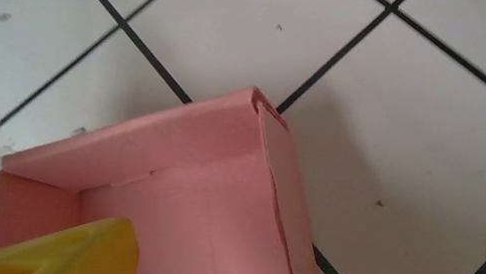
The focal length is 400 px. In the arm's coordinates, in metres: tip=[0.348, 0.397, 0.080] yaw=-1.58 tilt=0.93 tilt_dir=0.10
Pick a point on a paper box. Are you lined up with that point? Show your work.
Paper box: at (202, 176)
Going straight down, the gripper lands at: (335, 254)
Error right in the image: about -0.056 m
Error up in the image: about 0.032 m
Image right, in the arm's axes = (cos(yaw), sin(yaw)) = (cos(-1.58), sin(-1.58)) = (-0.009, -1.000)
Image up, in the arm's axes = (-sin(yaw), cos(yaw)) = (1.000, -0.009)
Move = error right * image right + error up * image up = -0.056 * (-0.009, -1.000) + 0.032 * (1.000, -0.009) = (0.033, 0.056) m
Goal = tip + move = (0.348, 0.397) + (0.033, 0.056) = (0.381, 0.453) m
Distance to move = sqrt(0.033^2 + 0.056^2) = 0.065 m
Lined up (within 0.02 m)? 0.065 >= 0.02, so no
